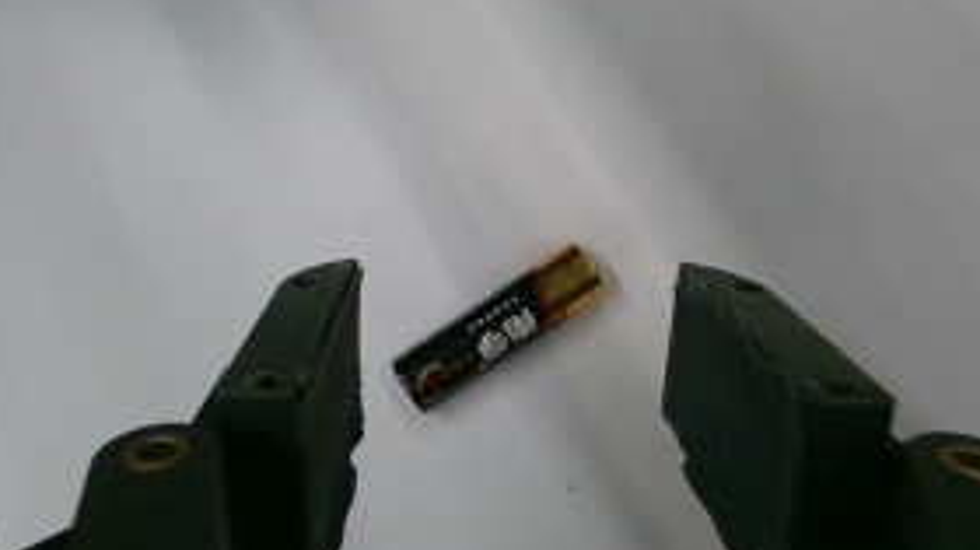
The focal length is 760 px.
wondering how long the battery at 558,289 is
I need it in centimetres. Just the number.

4.9

